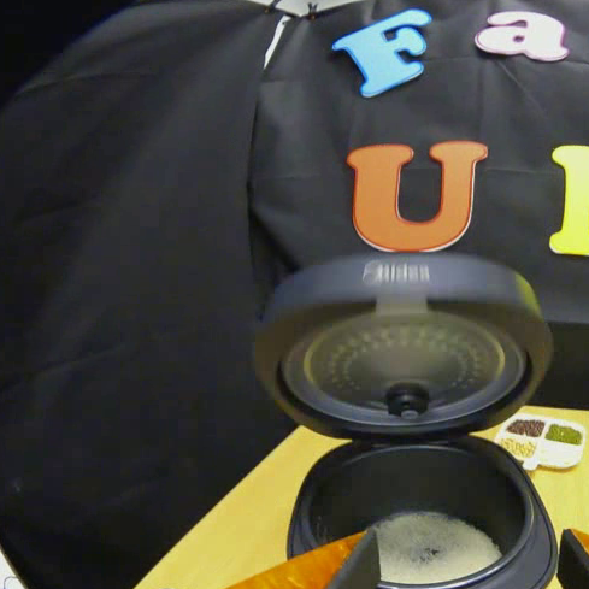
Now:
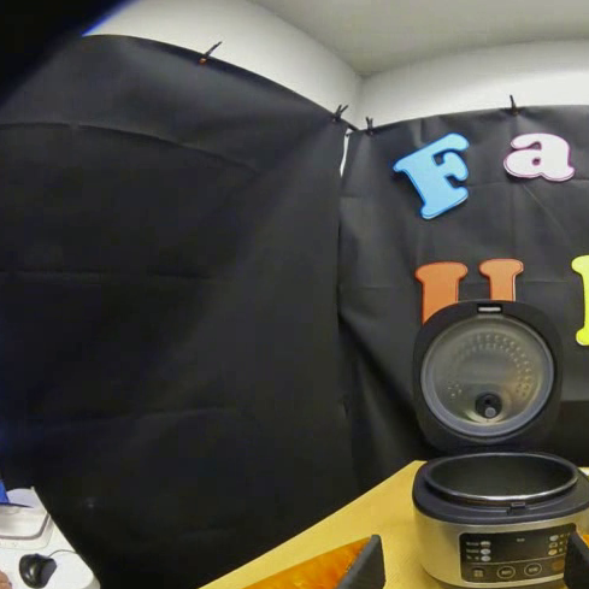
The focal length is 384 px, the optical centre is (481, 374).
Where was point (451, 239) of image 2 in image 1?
[396, 118]
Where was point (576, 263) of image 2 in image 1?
[558, 153]
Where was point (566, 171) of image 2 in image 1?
[557, 52]
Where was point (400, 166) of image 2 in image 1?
[341, 44]
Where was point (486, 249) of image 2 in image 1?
[441, 130]
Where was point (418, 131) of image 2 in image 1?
[370, 11]
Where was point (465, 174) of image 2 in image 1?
[423, 48]
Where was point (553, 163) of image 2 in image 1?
[541, 42]
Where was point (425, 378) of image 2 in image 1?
[310, 354]
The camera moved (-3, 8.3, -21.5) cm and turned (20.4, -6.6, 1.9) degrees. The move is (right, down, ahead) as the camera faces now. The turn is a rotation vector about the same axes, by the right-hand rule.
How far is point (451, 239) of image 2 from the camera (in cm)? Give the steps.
Same point in image 1: (396, 118)
Lens distortion: too large to triangulate
Depth: about 112.9 cm
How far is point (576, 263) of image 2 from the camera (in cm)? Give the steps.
Same point in image 1: (558, 153)
Lens distortion: too large to triangulate
Depth: about 104.2 cm
